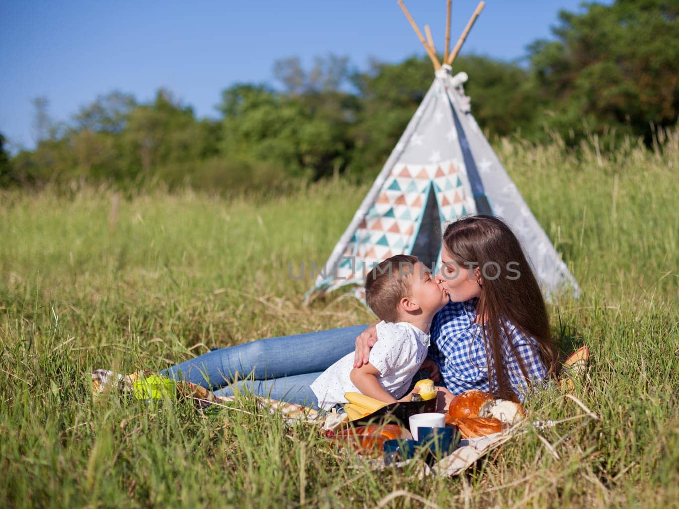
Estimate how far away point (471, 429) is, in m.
2.037
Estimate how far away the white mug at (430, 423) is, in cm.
195.4
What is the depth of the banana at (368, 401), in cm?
210.2
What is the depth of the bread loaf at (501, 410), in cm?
217.0
